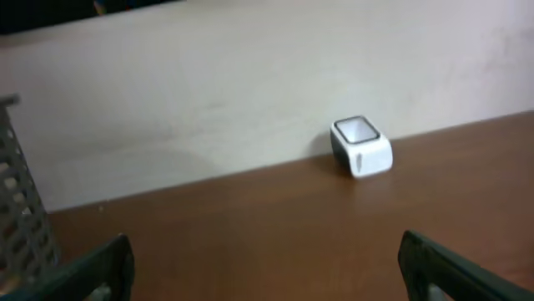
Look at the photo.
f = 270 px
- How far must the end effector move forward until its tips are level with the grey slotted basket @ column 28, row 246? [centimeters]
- 17.4 centimeters
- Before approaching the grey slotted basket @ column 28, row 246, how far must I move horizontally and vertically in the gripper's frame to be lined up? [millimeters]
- 295 millimeters left / 179 millimeters down
